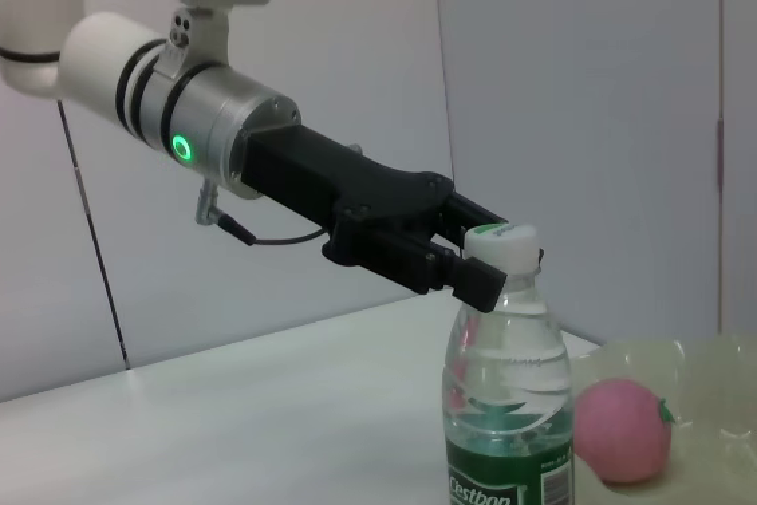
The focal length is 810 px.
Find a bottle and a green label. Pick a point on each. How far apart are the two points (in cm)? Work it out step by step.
Bottle: pixel (508, 382), depth ≈ 36.7 cm
Green label: pixel (511, 502), depth ≈ 38.3 cm
Gap in the image plane ≈ 5.8 cm
Depth gap = 38.3 − 36.7 = 1.6 cm
Straight-line distance = √(gap in the image plane² + depth gap²) = √(5.8² + 1.6²) = 6.0 cm
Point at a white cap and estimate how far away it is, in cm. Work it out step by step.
Location: (508, 247)
Opposite edges: (465, 249), (539, 249)
Apparent span = 539 − 465 = 74 px
True span ≈ 3.2 cm
Depth = focal length × true span / apparent span = 810 × 3.2 / 74 = 35.0 cm
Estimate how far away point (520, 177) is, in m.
0.801
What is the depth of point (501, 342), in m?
0.367
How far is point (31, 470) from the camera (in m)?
0.664
